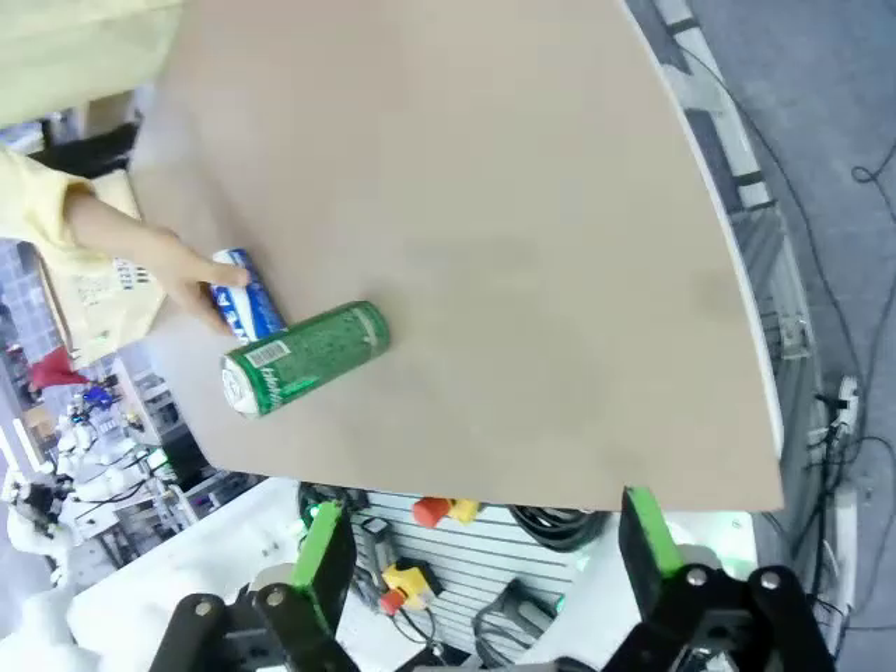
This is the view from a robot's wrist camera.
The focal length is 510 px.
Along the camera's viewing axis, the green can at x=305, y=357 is 34 centimetres out.
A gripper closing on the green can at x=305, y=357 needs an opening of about 5 centimetres.
